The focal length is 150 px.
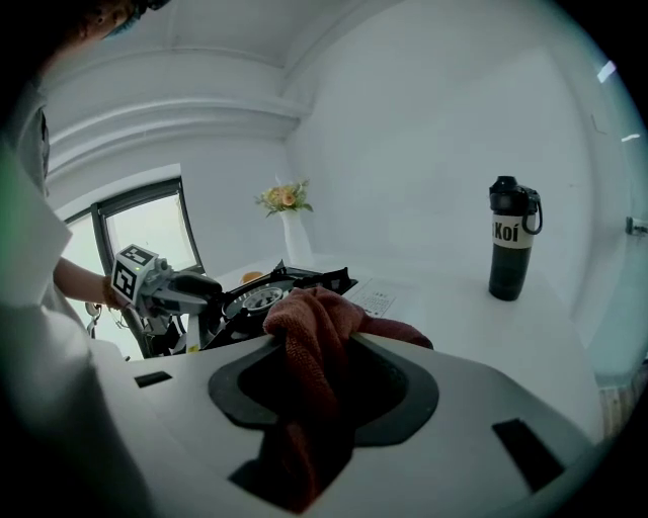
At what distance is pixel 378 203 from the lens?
3.042 ft

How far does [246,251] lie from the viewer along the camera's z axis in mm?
1290

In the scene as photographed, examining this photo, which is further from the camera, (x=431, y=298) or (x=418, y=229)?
(x=418, y=229)

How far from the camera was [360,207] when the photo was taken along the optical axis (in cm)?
103.5

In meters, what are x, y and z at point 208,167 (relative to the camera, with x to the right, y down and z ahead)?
(-0.965, -0.769, 0.982)

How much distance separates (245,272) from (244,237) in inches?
26.53

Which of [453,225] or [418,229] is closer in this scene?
[453,225]

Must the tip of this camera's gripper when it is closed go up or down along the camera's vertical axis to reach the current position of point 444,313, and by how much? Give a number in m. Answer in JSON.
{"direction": "down", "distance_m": 0.041}

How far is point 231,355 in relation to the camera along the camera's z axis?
6.4 cm

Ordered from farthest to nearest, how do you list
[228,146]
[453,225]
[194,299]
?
[228,146] → [453,225] → [194,299]

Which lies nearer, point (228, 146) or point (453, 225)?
point (453, 225)

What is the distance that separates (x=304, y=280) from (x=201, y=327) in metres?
0.17

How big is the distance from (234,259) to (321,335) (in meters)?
1.37

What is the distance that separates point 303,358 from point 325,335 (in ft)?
0.07

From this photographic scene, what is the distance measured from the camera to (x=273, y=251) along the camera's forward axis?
1.47 meters

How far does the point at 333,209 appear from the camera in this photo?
1.23m

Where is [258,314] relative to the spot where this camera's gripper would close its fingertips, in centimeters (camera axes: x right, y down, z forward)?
(-7.8, 2.0, 7.9)

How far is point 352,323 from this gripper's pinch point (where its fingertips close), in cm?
2.9

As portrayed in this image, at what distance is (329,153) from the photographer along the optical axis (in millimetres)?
1050

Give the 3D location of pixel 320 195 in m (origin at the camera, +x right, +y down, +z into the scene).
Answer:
(-0.027, -0.559, 1.285)

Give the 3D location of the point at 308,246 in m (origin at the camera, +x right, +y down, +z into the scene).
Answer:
(-0.059, -0.050, 0.588)

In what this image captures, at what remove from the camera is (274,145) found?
132.3cm

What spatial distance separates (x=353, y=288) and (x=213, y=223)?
1339 mm

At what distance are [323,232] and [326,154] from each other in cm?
67.9

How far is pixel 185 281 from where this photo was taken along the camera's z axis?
244 millimetres

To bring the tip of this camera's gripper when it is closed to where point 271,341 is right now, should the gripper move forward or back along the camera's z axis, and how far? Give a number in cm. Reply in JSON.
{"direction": "back", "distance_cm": 2.3}

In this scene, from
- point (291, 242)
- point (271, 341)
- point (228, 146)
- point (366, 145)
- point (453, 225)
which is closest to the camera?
point (271, 341)
